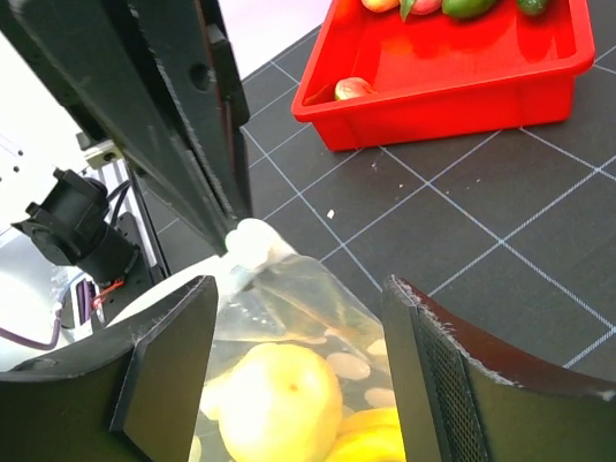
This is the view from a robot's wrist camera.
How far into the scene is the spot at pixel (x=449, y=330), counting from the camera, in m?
Approximately 0.099 m.

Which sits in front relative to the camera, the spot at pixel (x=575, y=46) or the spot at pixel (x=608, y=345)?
Should be the spot at pixel (x=608, y=345).

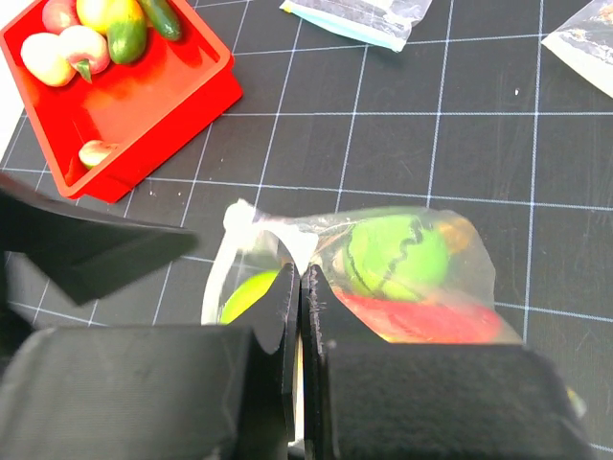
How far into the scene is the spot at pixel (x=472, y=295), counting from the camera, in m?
Approximately 0.378 m.

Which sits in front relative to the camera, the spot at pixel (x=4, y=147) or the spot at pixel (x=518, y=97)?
Should be the spot at pixel (x=518, y=97).

